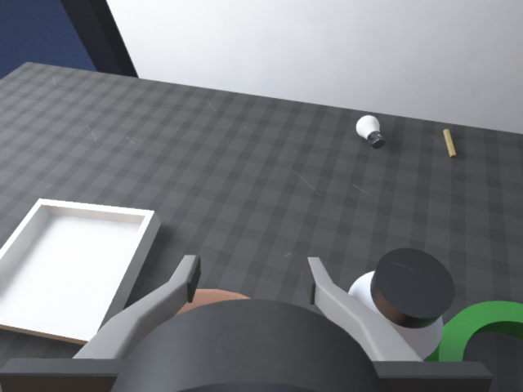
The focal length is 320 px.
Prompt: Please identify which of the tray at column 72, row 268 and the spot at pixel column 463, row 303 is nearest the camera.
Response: The spot at pixel column 463, row 303.

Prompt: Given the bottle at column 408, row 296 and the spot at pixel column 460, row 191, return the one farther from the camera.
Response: The spot at pixel column 460, row 191.

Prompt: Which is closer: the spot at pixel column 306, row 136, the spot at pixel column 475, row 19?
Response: The spot at pixel column 306, row 136.

